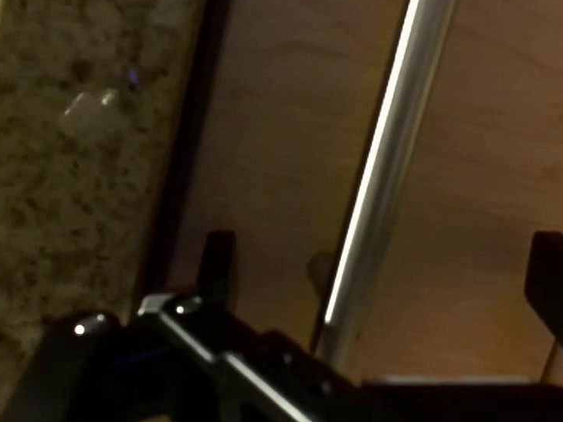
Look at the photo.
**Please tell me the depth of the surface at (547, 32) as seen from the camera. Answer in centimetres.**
15.6 cm

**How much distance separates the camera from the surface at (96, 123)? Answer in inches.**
4.7 in

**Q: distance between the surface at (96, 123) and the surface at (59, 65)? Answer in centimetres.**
1.4 cm

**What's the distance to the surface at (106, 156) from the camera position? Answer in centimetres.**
12.1 cm

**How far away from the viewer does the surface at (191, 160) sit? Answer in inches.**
6.0 in

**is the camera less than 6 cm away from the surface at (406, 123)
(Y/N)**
N

